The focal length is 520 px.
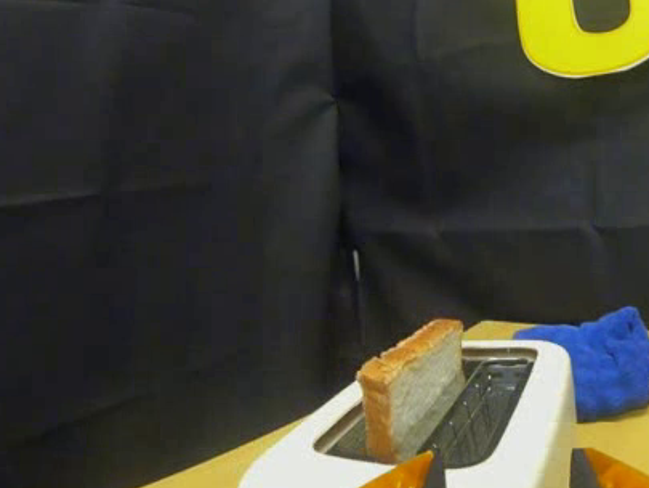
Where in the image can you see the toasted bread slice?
[409, 389]

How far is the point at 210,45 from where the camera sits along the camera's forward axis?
96.0 cm

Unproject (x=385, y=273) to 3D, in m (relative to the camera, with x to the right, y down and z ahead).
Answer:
(0.127, 0.071, 1.100)

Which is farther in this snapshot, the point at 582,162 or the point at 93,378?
the point at 93,378

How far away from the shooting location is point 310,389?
1.110 m

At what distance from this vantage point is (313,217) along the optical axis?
1.120 meters

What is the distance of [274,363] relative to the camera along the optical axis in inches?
41.83

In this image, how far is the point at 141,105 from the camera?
89.2 centimetres

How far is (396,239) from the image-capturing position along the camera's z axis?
1.059 metres

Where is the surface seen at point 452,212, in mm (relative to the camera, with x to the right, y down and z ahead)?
(234, -66, 943)

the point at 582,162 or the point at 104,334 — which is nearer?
the point at 582,162

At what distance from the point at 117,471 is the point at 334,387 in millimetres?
539

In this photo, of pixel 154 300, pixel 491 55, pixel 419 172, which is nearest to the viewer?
pixel 491 55

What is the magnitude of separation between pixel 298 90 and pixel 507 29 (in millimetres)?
463

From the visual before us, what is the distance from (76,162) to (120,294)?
265 millimetres

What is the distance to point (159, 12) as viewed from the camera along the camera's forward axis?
0.888m

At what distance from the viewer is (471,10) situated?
0.856 m

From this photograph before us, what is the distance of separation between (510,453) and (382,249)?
0.933 metres
